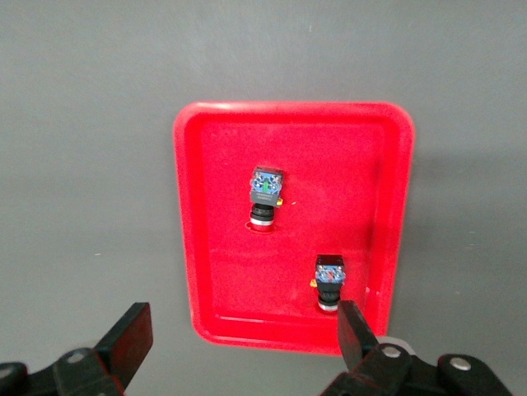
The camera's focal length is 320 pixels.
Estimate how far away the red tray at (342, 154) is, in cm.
38.6
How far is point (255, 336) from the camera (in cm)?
44.5
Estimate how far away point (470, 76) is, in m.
0.33
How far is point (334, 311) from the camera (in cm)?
43.5
